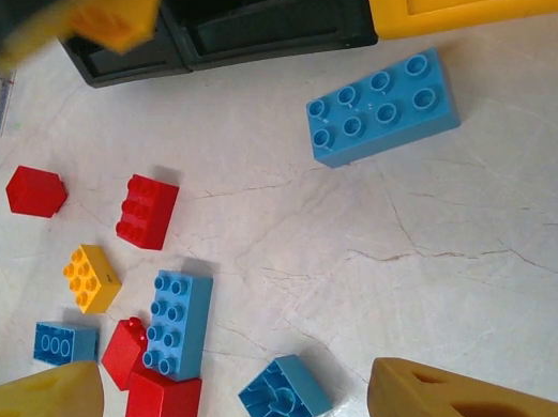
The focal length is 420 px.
Question: If the small blue brick located at <62, 343> were perfectly sharp in this shot, would any blur on the long blue lego located at <402, 105> come from it being in front of the focus or behind the focus?
Answer: In front of the focus.

Question: Swiping the small blue brick located at <62, 343> away from the gripper: right or left, from the camera's view?
Answer: Left.

Question: With one ping from a sonar on the camera, would it pick up the echo off the small blue brick located at <62, 343> after the one off the long blue lego located at <402, 105>?
Answer: Yes.

Question: Using column numbers that increase to the right, is the column of the small blue brick located at <62, 343> the bigger number compared with the long blue lego located at <402, 105>?
Answer: No.

Question: A hand reaching in from which edge of the photo is more likely to knock the long blue lego located at <402, 105>, left or right?
Answer: Right.

